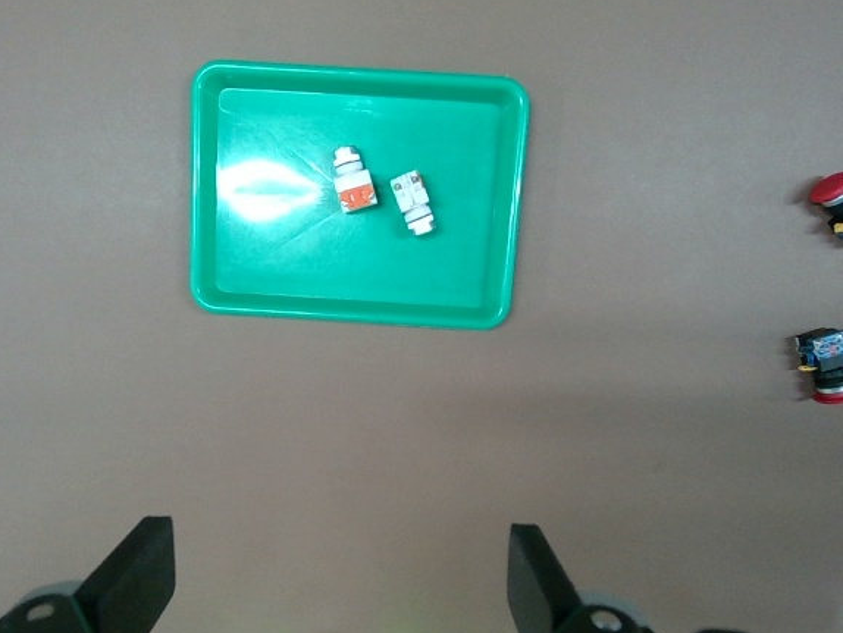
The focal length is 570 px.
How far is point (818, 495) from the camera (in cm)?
66.2
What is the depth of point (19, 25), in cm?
57.7
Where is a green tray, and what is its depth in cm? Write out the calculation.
Position in the image: (276, 250)
Edges: (193, 185), (519, 204)
Span in the image = √((519 - 193)² + (204 - 185)²) = 327 px
Real span ≈ 33.5 cm
Depth = focal length · real span / span in the image = 570 · 33.5 / 327 = 58.4 cm
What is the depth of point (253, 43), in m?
0.578
